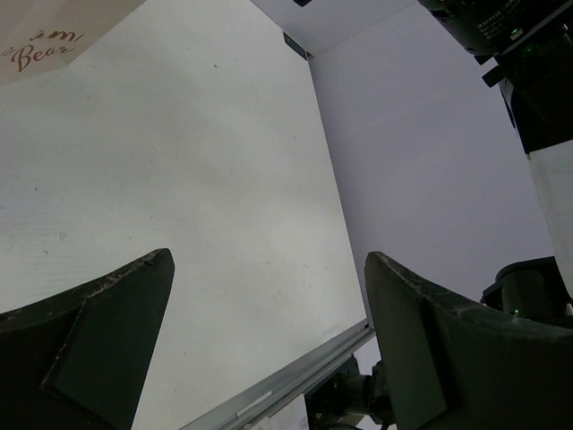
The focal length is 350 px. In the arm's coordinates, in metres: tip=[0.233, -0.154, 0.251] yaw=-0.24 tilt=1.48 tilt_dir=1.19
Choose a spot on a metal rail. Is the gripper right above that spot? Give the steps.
Metal rail: at (269, 394)
Going straight down, the gripper lands at: (19, 326)
Error right in the picture ~ 0.322 m
Error up in the picture ~ -0.030 m
Picture right, in the arm's axes = (cos(yaw), sin(yaw)) = (cos(-0.24), sin(-0.24)) = (0.971, -0.238)
Picture up, in the arm's axes = (-sin(yaw), cos(yaw)) = (0.238, 0.971)
Move = error right * picture right + error up * picture up = 0.322 * (0.971, -0.238) + (-0.030) * (0.238, 0.971) = (0.306, -0.106) m
New position = tip + move = (0.233, -0.154) + (0.306, -0.106) = (0.539, -0.260) m
Length of the move = sqrt(0.306**2 + (-0.106)**2) = 0.324 m
Lined up (within 0.02 m)? 0.324 >= 0.02, so no
